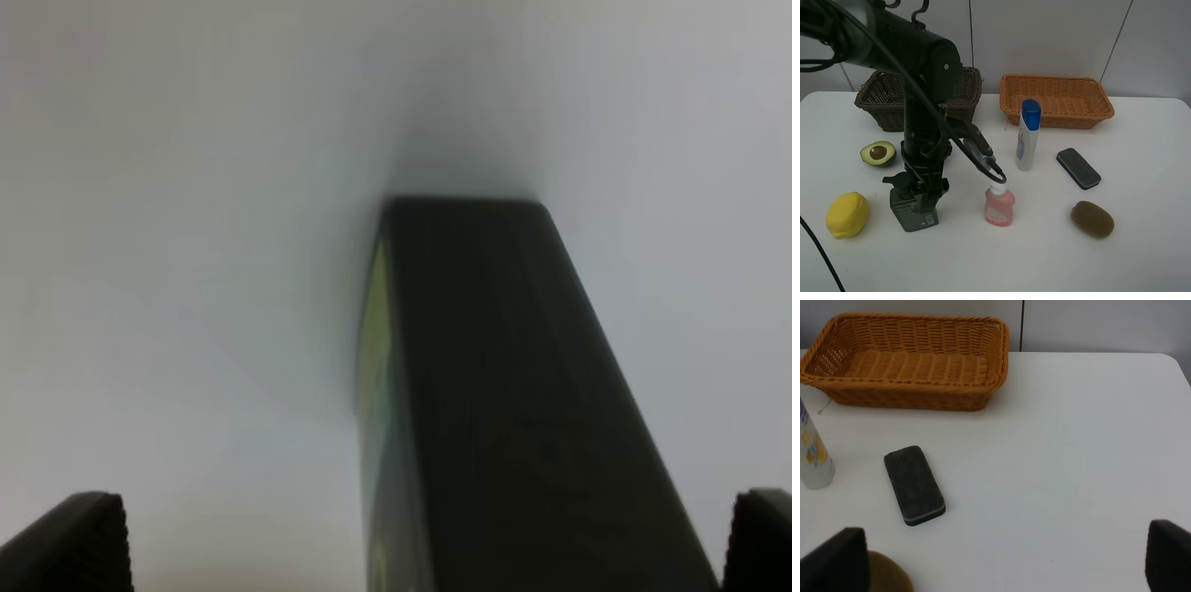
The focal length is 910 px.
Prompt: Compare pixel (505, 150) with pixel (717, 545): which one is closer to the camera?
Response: Pixel (505, 150).

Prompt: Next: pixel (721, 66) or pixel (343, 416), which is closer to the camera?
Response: Pixel (721, 66).

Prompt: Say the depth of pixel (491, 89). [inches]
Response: 6.4 in.

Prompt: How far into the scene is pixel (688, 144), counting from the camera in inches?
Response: 6.8 in.

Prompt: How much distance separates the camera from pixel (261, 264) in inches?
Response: 7.2 in.

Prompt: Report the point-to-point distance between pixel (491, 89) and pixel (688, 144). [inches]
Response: 1.6 in.

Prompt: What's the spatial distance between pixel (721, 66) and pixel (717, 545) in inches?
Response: 5.4 in.

